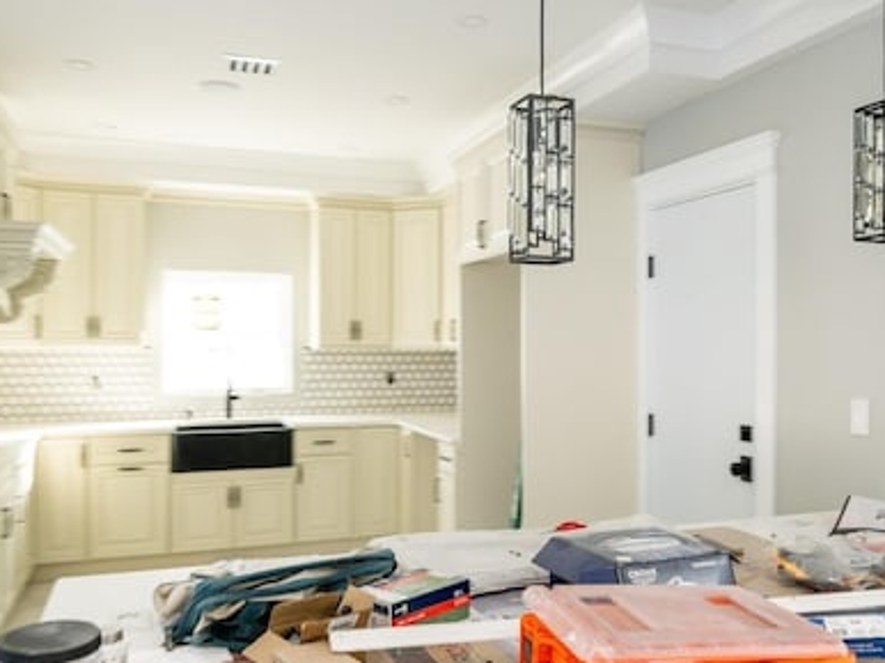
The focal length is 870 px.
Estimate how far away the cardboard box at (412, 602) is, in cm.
146.6
